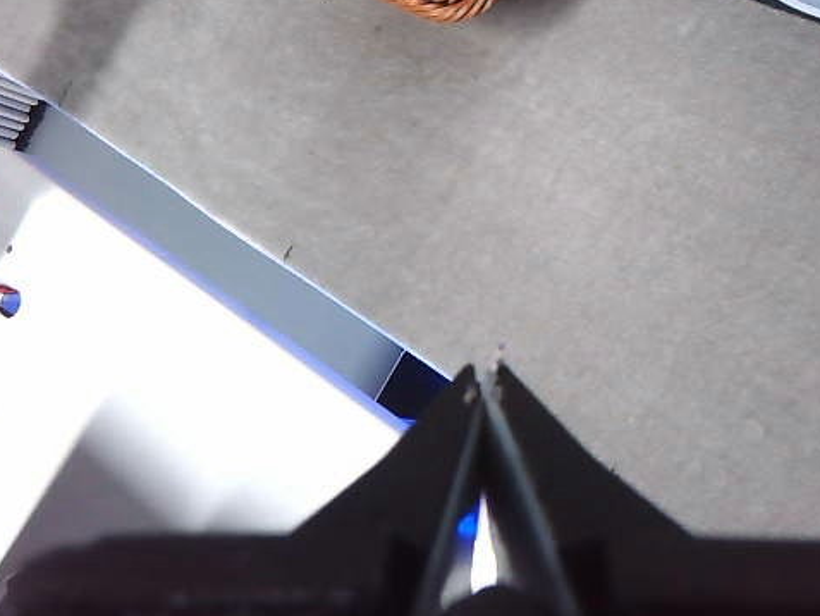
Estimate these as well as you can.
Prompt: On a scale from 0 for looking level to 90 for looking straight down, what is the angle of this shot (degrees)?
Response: 64

